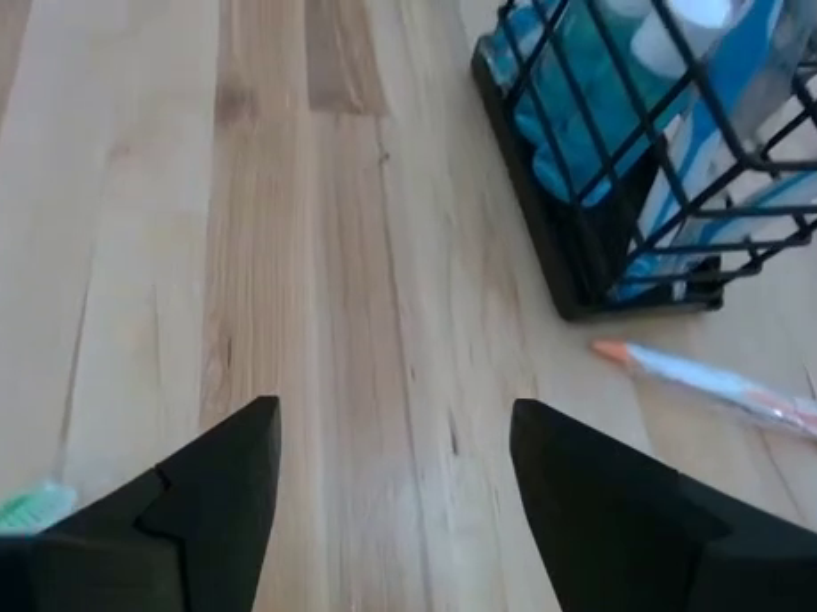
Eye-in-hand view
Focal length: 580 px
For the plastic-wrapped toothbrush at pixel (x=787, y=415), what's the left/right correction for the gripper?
Right 17.7 centimetres.

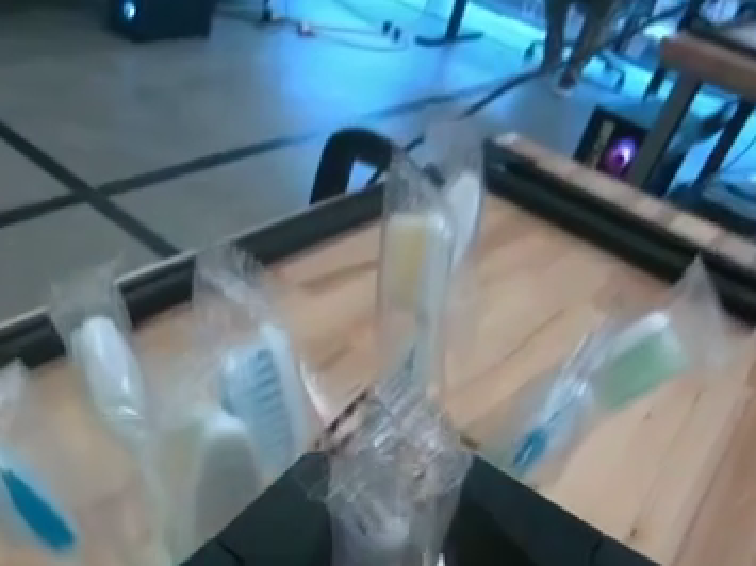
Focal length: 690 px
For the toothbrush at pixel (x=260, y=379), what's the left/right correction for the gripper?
Left 2.3 centimetres.

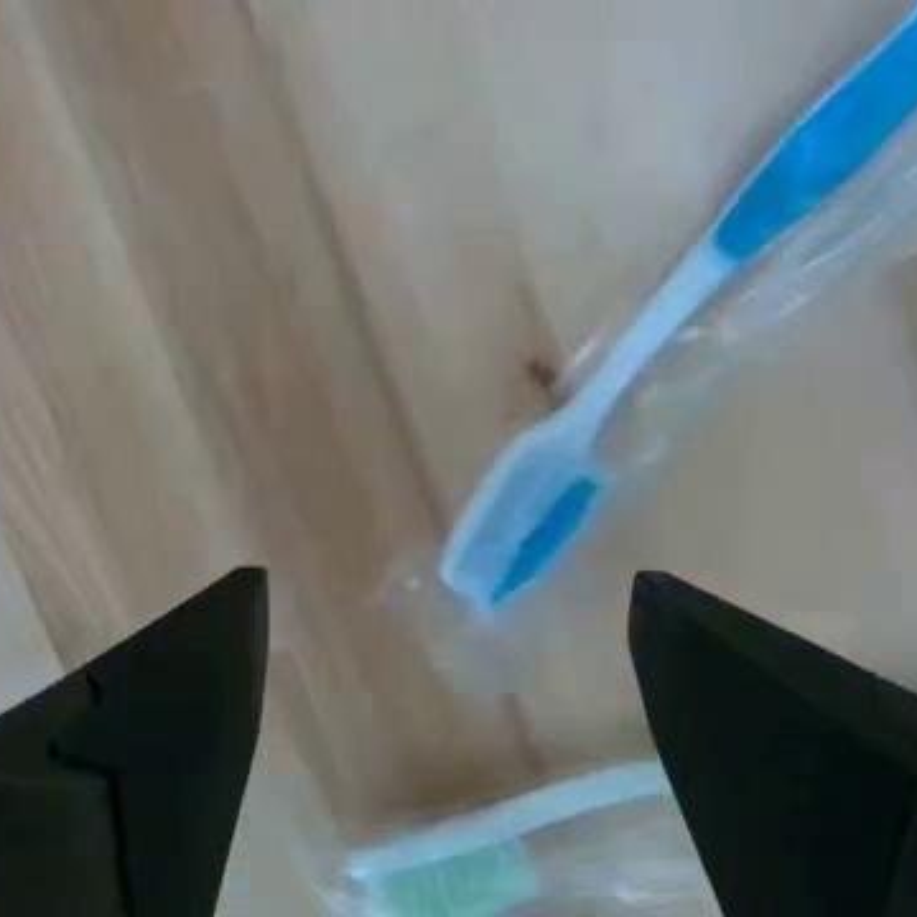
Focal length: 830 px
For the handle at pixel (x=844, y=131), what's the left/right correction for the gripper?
Right 5.5 centimetres.

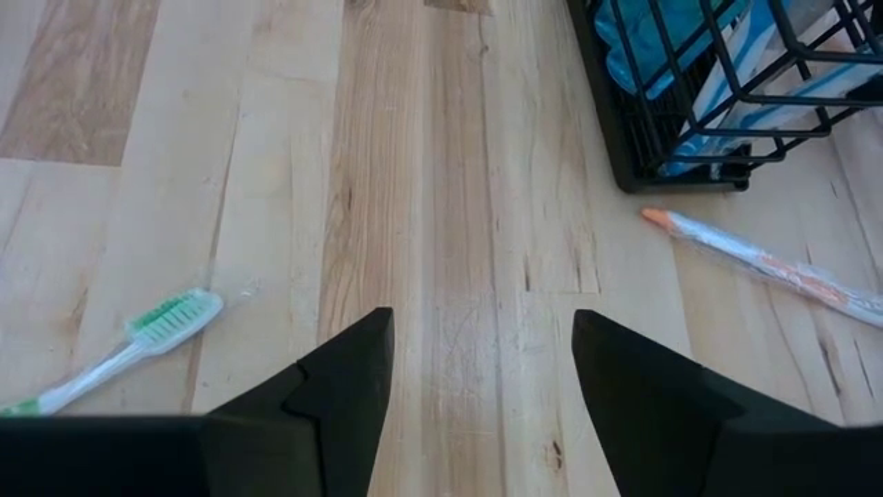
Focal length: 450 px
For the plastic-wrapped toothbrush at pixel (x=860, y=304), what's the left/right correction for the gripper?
Right 21.8 centimetres.

